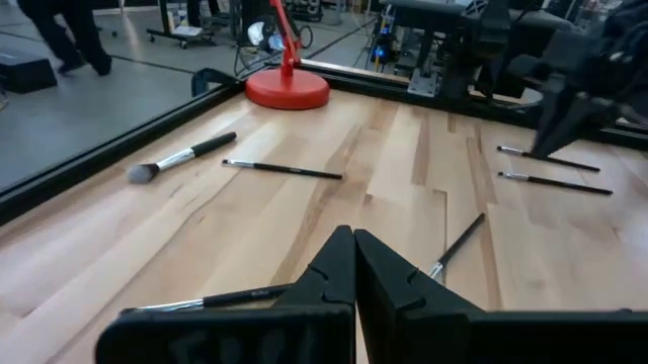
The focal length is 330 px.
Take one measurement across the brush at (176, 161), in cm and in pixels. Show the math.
Actual span ≈ 10.8 cm
Endpoints: (128, 178), (219, 147)
Span in the image = √((219 − 128)² + (178 − 147)²) = 96 px
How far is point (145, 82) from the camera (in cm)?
281.1
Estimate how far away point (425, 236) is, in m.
0.311
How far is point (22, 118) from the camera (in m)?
2.058
